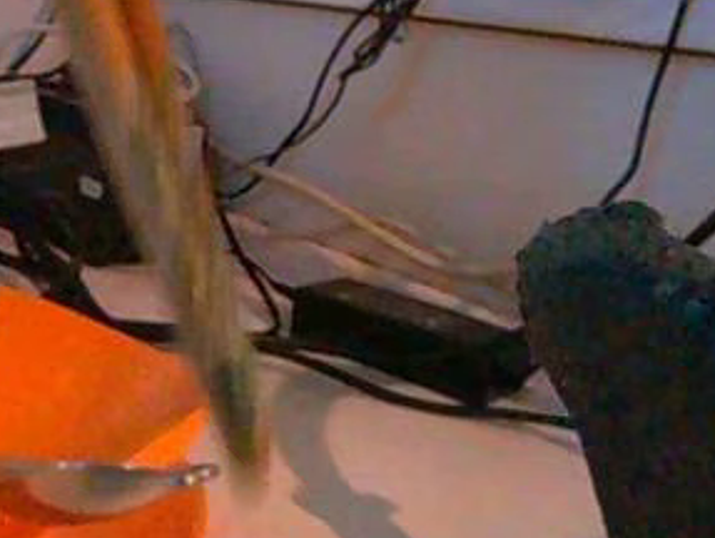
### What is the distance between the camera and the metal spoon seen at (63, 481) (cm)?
around 22.5 centimeters

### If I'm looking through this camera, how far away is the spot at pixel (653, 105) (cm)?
around 49.6 centimeters

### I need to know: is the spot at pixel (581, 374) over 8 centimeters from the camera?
yep

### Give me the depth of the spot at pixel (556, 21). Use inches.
around 20.9 inches

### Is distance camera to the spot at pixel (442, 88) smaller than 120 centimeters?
yep

